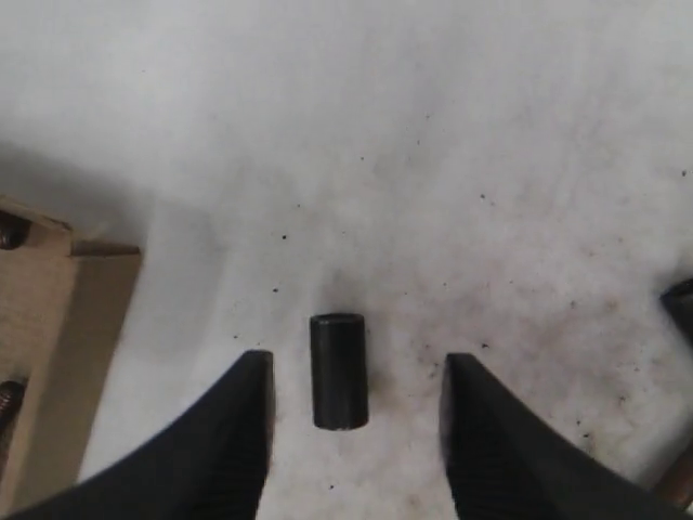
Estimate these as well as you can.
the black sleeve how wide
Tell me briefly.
The black sleeve measures 1.8cm across.
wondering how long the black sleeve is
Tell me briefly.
The actual length of the black sleeve is close to 3.5cm.
